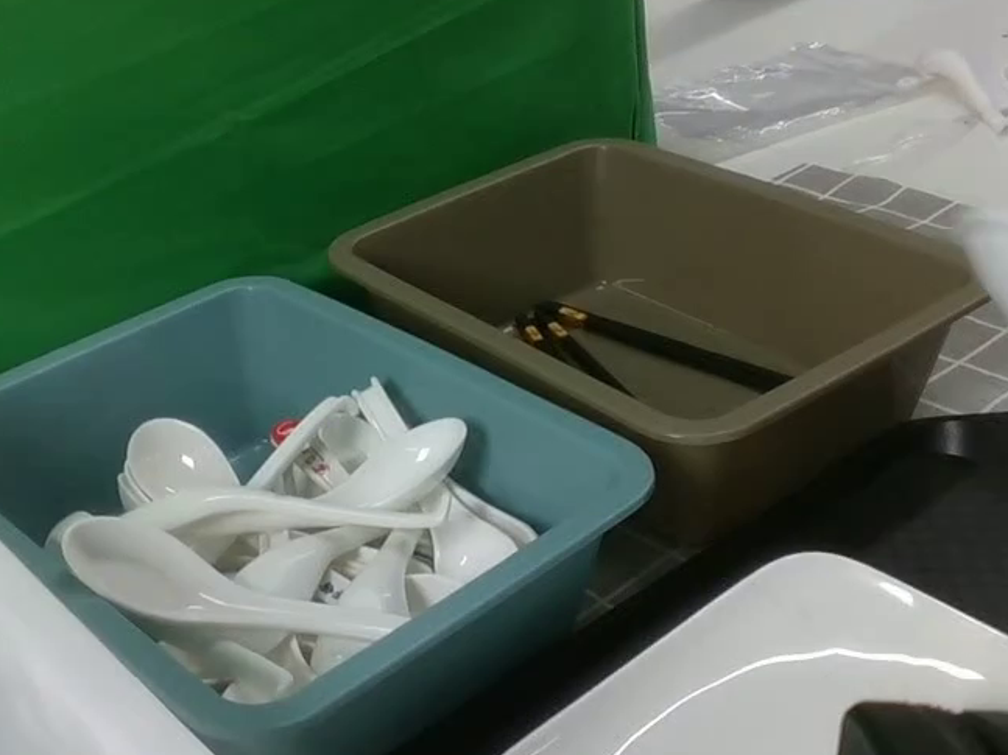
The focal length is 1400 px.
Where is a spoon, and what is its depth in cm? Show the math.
Location: (134, 565)
Edge pixels: (60, 541), (325, 636)
Size in pixels = √((325 - 60)² + (636 - 541)²) = 282 px
True size ≈ 11.5 cm
Distance from the camera = focal length × true size / size in pixels = 1400 × 11.5 / 282 = 57.1 cm
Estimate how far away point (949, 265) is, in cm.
73.2
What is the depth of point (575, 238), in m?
0.922
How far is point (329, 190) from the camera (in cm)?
81.6
